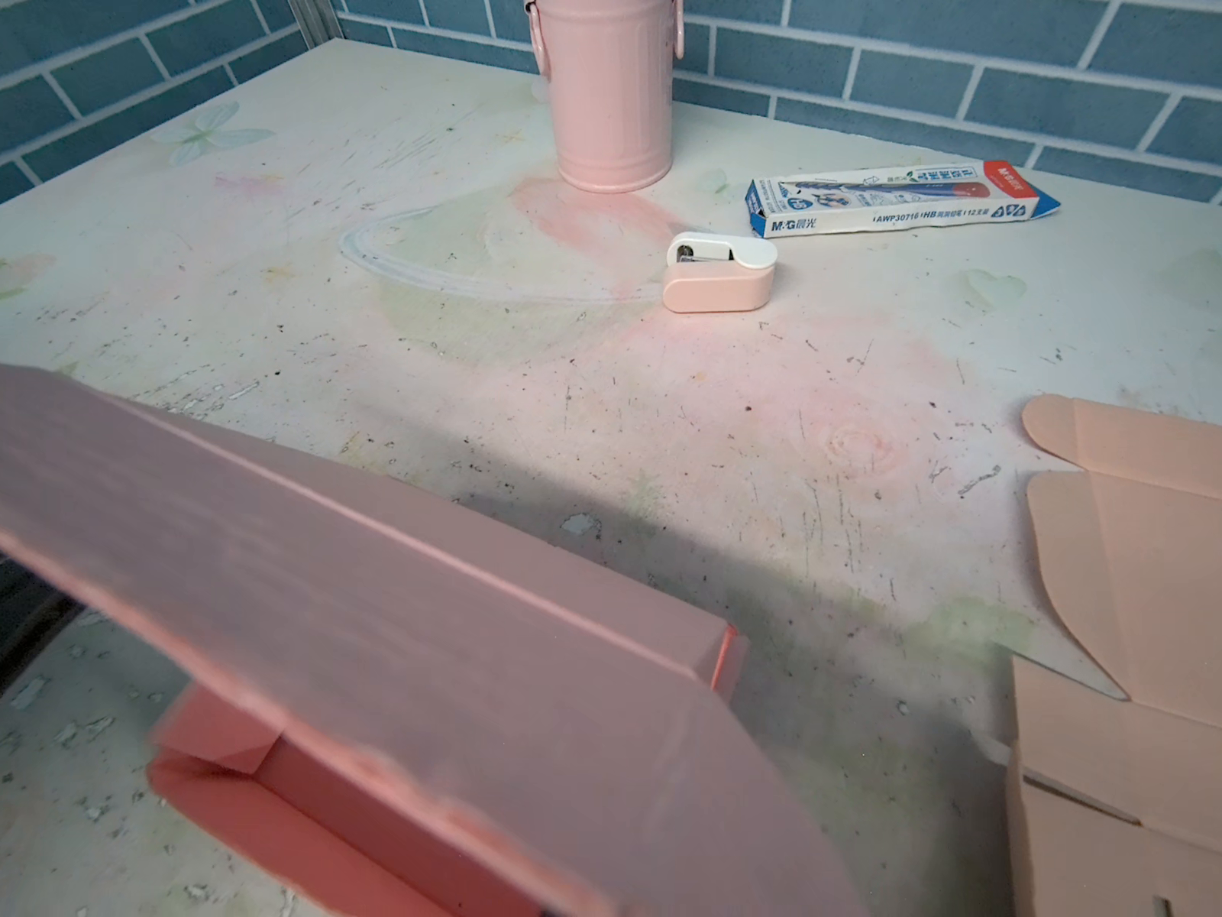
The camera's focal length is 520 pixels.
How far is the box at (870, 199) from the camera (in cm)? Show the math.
True size ≈ 19.3 cm
Edges: (748, 208), (1034, 188)
Size in the image = √((1034 − 748)² + (208 − 188)²) = 287 px
Depth = focal length × true size / size in the image = 520 × 19.3 / 287 = 35.0 cm
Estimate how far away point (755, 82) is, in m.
0.48
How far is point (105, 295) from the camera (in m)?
0.35
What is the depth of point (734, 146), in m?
0.43
